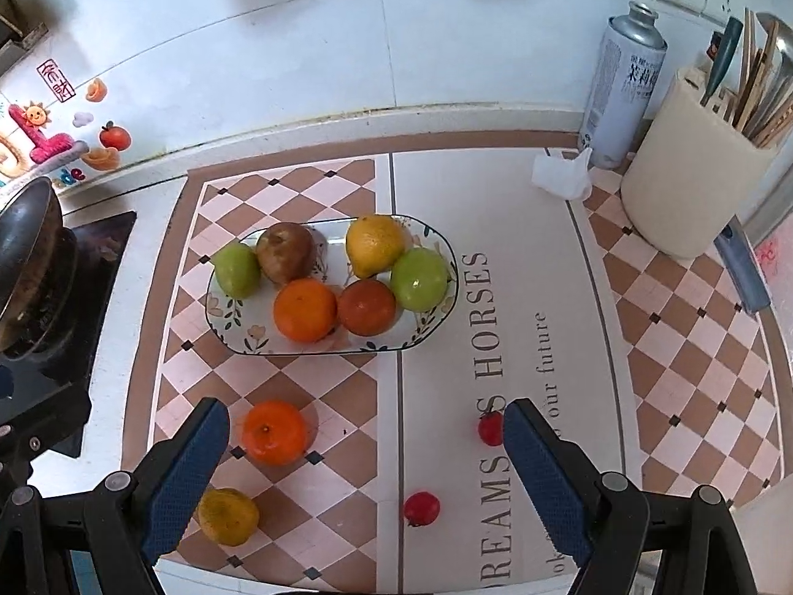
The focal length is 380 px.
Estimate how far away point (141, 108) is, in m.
0.446
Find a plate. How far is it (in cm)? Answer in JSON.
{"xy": [242, 323], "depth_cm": 41.5}
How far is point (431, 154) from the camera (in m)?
0.496
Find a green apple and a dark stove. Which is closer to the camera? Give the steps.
Green apple: pixel (419, 276), depth ≈ 35.2 cm
Dark stove: pixel (41, 373), depth ≈ 44.3 cm
Depths: 35.2 < 44.3
Answer: green apple
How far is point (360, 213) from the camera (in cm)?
46.8
